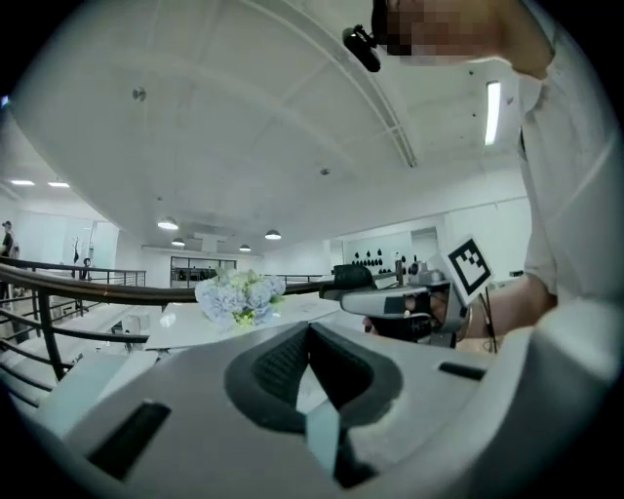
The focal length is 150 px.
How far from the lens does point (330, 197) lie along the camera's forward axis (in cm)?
459.6

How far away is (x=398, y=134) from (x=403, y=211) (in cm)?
179.5

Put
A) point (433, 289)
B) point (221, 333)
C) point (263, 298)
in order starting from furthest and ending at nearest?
point (263, 298) → point (221, 333) → point (433, 289)

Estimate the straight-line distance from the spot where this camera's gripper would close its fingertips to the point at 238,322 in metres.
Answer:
0.165

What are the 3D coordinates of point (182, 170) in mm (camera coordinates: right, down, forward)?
(-3028, -1859, 2557)

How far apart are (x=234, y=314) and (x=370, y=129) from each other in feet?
11.172

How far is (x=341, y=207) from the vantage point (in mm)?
4382

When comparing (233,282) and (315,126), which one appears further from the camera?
(315,126)

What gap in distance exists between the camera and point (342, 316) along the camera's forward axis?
1.024 feet

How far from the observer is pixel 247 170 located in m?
3.122

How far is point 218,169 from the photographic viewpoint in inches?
113.69

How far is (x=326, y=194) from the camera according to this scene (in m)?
4.583

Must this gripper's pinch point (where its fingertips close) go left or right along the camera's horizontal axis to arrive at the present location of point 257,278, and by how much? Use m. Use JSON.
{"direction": "left", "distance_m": 0.105}

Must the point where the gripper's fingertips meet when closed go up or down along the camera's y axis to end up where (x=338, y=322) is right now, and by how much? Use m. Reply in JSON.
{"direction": "down", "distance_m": 0.113}

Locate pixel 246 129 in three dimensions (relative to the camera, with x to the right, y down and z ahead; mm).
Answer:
(-1171, -2150, 2079)

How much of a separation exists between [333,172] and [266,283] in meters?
3.891

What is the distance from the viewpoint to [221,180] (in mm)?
3304

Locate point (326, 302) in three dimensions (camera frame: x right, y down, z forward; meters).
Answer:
(0.040, 0.149, 0.391)

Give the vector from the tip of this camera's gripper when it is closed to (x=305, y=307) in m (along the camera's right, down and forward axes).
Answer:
(-0.023, 0.093, 0.241)

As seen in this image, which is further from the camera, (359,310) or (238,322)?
(238,322)

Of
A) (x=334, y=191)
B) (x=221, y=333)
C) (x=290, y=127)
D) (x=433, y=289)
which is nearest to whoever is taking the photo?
(x=433, y=289)

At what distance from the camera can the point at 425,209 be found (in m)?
2.899

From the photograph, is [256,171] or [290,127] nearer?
[290,127]

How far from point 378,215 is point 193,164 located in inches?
185.08

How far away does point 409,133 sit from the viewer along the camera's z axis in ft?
7.072

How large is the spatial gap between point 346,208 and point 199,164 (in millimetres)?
4029

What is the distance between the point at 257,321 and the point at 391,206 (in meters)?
4.073
